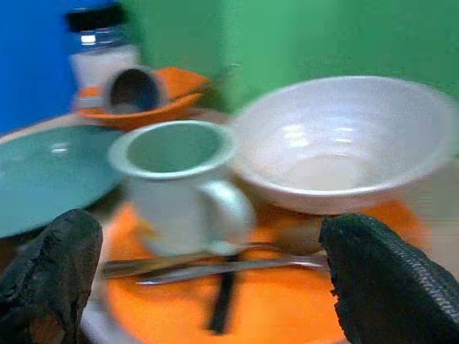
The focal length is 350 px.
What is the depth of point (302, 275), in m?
0.23
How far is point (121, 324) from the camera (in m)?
0.20
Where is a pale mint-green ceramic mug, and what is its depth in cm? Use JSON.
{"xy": [191, 210], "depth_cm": 22.3}
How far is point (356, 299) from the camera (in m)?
0.08
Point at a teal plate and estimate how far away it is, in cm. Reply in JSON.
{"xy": [13, 188], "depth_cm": 39.0}
